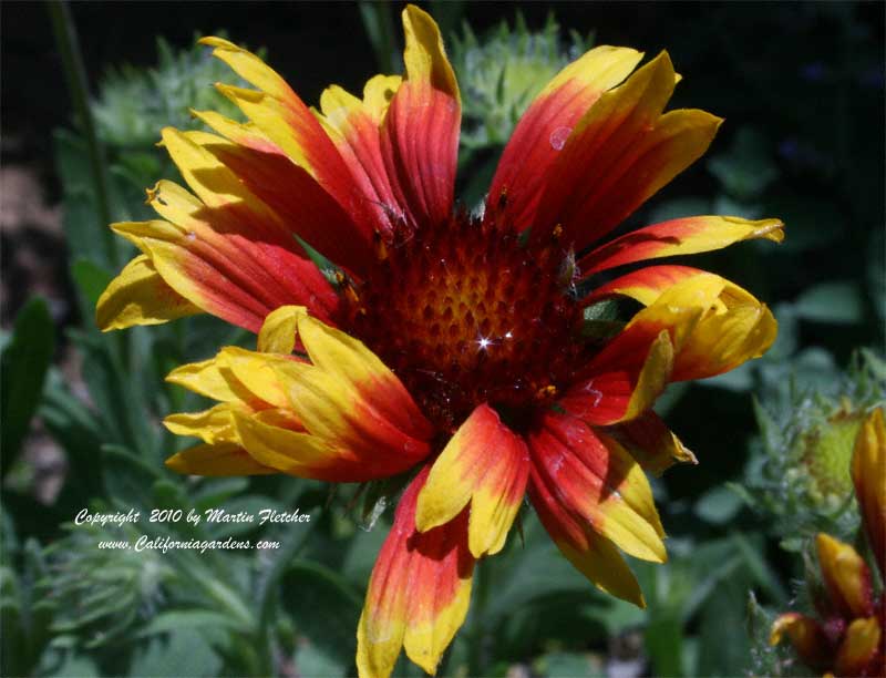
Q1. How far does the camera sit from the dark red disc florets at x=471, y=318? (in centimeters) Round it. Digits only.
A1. 19

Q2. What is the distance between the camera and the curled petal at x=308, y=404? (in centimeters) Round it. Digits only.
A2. 16

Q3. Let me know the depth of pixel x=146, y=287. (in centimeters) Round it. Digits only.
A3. 18

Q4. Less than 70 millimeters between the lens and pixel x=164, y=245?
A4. No

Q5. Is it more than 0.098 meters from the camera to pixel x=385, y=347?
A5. Yes

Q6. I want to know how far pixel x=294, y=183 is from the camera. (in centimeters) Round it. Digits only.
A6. 19

